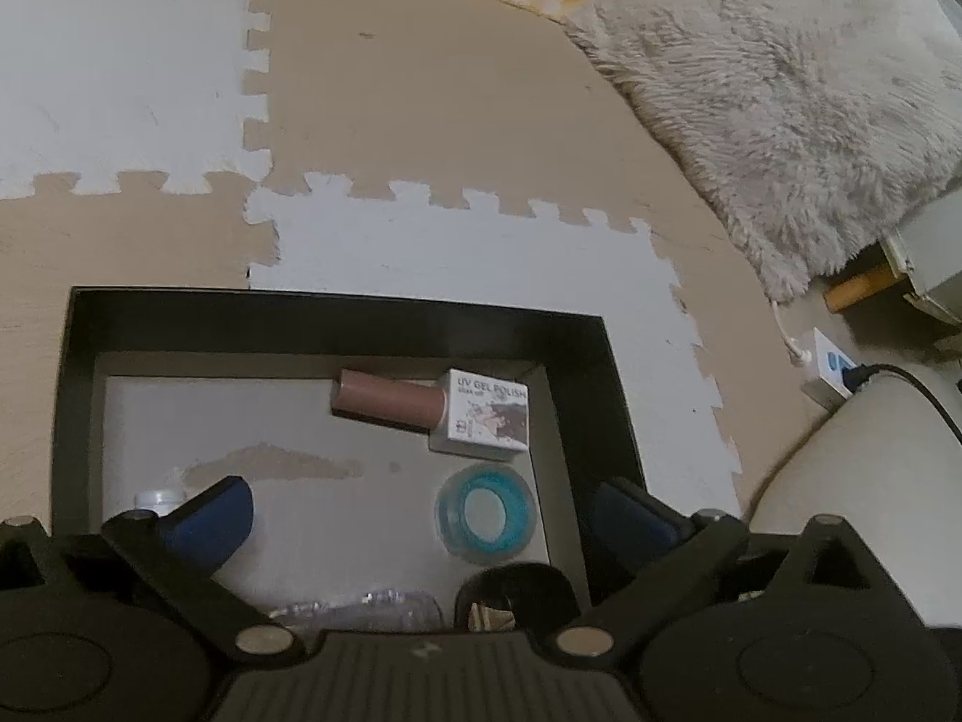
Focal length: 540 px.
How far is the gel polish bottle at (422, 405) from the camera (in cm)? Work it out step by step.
Actual size ≈ 8.5 cm
Endpoints: (333, 390), (528, 424)
Apparent size = √((528 − 333)² + (424 − 390)²) = 198 px
Distance from the camera = focal length × actual size ÷ apparent size = 540 × 8.5 ÷ 198 = 23.2 cm
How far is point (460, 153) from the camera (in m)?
0.325
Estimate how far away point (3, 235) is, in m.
0.191
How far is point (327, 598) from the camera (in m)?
0.190
